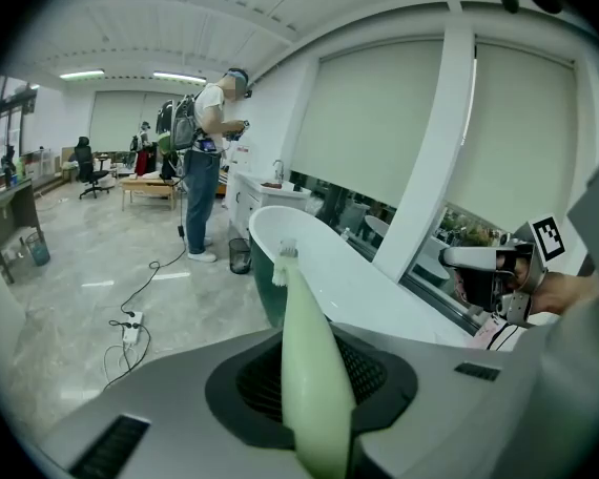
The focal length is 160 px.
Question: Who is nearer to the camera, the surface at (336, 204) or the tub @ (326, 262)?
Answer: The tub @ (326, 262)

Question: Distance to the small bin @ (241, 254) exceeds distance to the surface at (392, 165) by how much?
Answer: 34cm

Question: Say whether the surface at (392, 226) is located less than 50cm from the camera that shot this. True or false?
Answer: False

